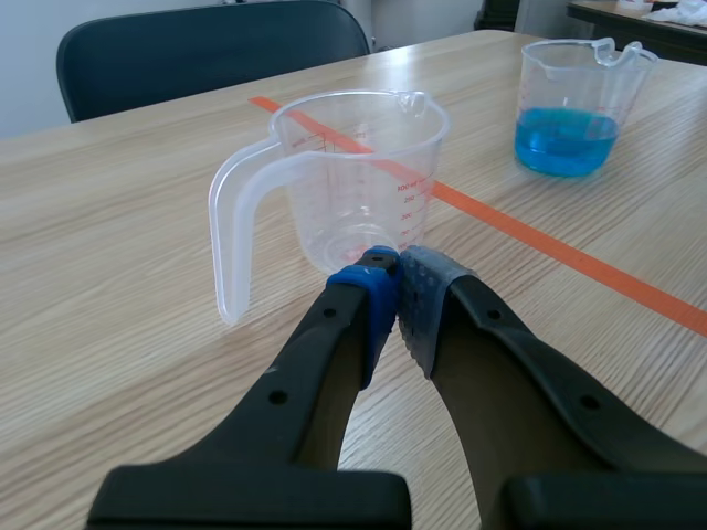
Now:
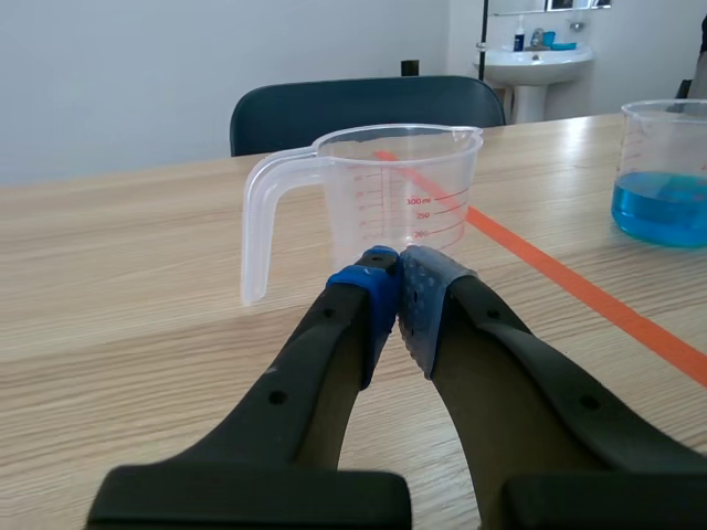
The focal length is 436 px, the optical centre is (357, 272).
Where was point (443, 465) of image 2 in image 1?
hidden
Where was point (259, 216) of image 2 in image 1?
[236, 229]
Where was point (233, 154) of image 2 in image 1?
[73, 118]
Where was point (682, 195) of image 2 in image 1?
[580, 134]
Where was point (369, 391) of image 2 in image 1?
[403, 383]
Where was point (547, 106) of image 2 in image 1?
[374, 16]
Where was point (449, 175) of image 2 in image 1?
[430, 156]
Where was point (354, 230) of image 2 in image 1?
[334, 222]
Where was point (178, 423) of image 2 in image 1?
hidden
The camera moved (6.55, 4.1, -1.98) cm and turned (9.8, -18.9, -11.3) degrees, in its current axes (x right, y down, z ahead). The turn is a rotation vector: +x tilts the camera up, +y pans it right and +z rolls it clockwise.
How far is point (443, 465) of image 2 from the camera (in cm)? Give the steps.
In image 1: hidden, so can't triangulate
Depth by eye ≈ 16.2 cm
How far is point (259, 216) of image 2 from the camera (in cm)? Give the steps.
In image 1: (236, 229)
Lens distortion: small
Corrected for the turn = (236, 229) rotated by (-9.8, 18.9, 11.3) degrees = (386, 296)
Shift in x = 386 - 259 = 127 px
Pixels from centre = 386 - 357 = 29 px
Depth = (focal length * move right - pixels from centre * move ahead) / shift = (436 * 6.55 - 29 * (-1.98)) / 127 = (2855.8 - (-57.42)) / 127 = 2913.22 / 127 = 22.9 cm
